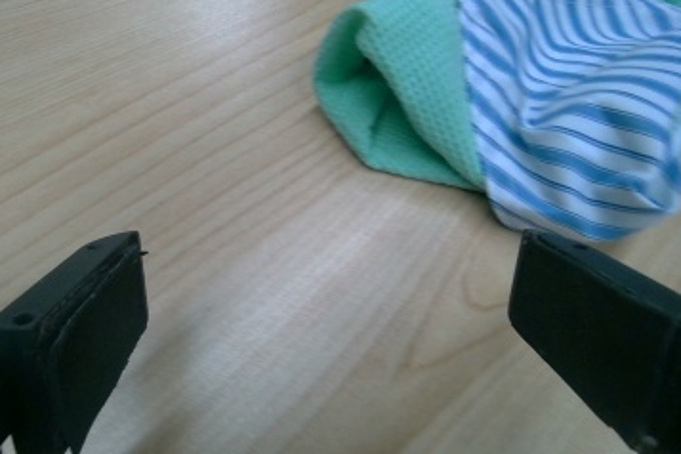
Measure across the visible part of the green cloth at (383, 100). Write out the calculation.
Actual size ≈ 4.6 cm
Opposite edges: (324, 109), (463, 88)
Apparent size = √((463 − 324)² + (109 − 88)²) = 141 px
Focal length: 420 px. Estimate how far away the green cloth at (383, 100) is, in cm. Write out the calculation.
Distance = focal length × actual size ÷ apparent size = 420 × 4.6 ÷ 141 = 13.7 cm
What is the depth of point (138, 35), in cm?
17.4
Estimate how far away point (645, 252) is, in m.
0.136
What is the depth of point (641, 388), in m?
0.064
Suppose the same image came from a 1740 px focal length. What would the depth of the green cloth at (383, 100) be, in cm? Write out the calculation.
Distance = focal length × actual size ÷ apparent size = 1740 × 4.6 ÷ 141 = 56.8 cm
